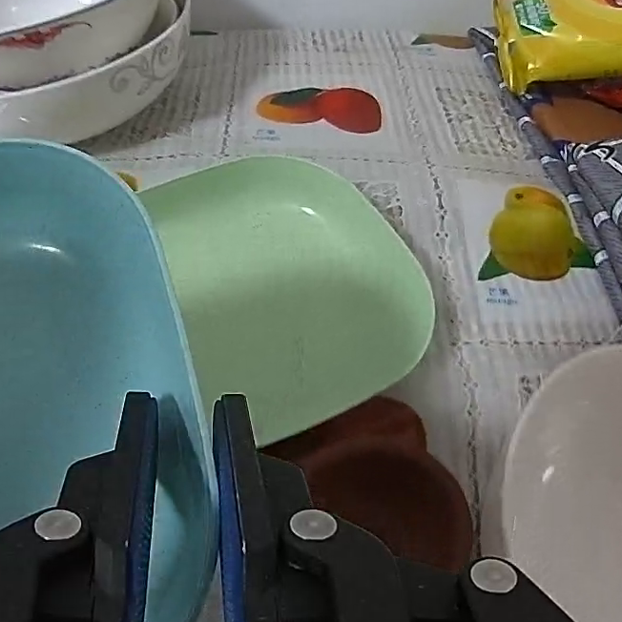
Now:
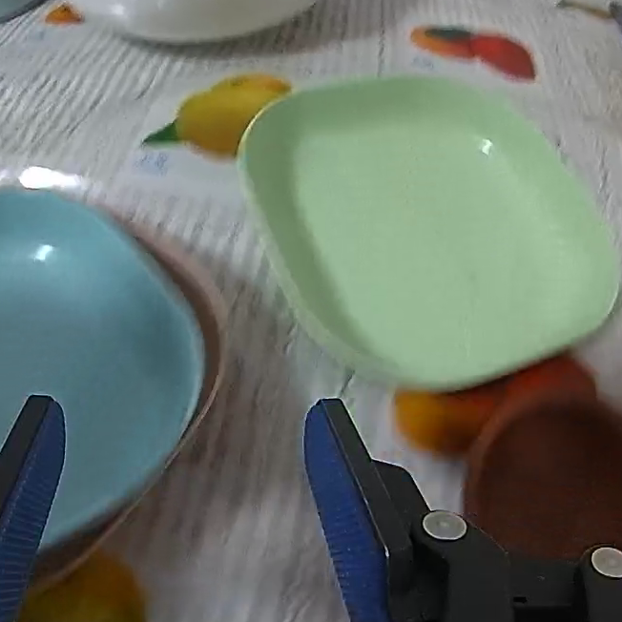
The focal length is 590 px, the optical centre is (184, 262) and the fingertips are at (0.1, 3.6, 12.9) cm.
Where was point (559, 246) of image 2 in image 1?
[379, 299]
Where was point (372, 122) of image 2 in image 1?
[204, 208]
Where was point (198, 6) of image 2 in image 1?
[53, 117]
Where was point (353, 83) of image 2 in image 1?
[192, 171]
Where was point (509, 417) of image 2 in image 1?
[322, 464]
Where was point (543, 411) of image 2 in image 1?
[353, 457]
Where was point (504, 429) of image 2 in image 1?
[317, 476]
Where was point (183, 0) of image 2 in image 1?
[39, 113]
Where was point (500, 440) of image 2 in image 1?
[314, 486]
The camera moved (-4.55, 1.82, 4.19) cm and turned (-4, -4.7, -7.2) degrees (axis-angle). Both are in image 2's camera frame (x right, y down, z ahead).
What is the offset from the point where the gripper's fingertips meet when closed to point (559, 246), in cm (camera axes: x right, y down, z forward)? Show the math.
Same point in image 1: (379, 299)
Lens distortion: too large to triangulate
Depth ≈ 21.8 cm
Right of the camera ≈ 16.2 cm
Down from the camera ≈ -0.7 cm
Offset = (right, down, depth) - fingertips = (16.2, -0.7, 21.8) - (0.1, 3.6, 12.9) = (16.1, -4.3, 8.9) cm
Would the fingertips close on that exact spot? no
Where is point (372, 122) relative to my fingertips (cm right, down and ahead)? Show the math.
Same point in image 1: (204, 208)
Lens distortion: too large to triangulate
Depth ≈ 25.1 cm
Right of the camera ≈ 8.5 cm
Down from the camera ≈ -6.3 cm
Offset = (right, down, depth) - fingertips = (8.5, -6.3, 25.1) - (0.1, 3.6, 12.9) = (8.4, -9.9, 12.2) cm
Would the fingertips close on that exact spot? no
